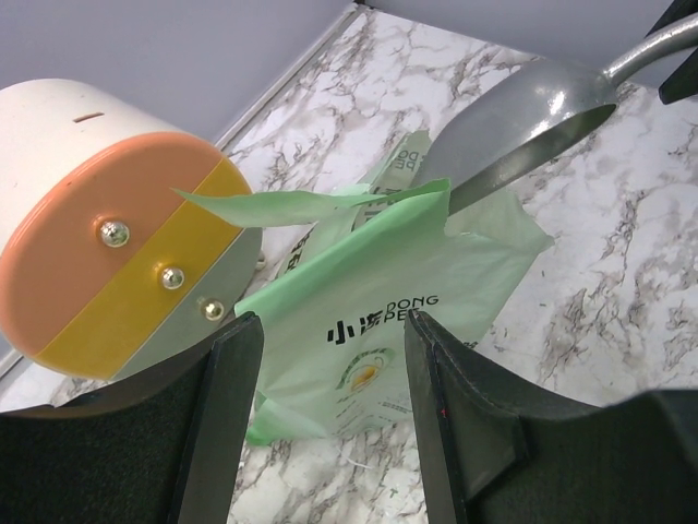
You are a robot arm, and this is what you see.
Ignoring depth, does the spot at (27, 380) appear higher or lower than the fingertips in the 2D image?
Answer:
In the 2D image, the spot at (27, 380) appears lower than the fingertips.
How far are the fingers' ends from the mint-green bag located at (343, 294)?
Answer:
About 0.050 meters from the mint-green bag located at (343, 294).
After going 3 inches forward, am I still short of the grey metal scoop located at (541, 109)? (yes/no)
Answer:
yes
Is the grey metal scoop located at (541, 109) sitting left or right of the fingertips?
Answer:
Right, no doubt.
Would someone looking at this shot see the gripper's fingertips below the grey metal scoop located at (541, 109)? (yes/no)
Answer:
Yes.
